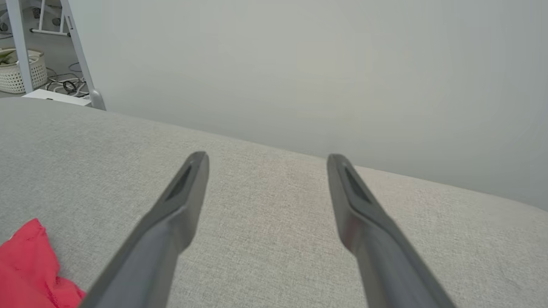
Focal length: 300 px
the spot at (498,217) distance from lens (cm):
40.5
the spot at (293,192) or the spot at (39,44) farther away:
spot at (39,44)
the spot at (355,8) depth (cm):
49.1
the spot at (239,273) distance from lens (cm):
29.8
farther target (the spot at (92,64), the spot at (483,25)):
spot at (92,64)
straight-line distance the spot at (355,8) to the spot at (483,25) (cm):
19.0
